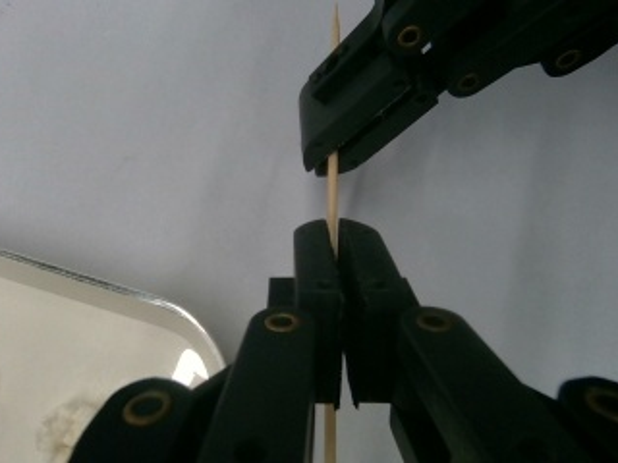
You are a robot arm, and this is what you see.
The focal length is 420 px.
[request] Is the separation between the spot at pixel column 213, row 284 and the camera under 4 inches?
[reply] no
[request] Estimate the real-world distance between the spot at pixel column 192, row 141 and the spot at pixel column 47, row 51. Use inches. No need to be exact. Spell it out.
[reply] three inches
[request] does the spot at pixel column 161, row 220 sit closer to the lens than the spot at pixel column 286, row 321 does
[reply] no
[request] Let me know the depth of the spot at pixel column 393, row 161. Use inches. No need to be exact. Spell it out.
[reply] six inches
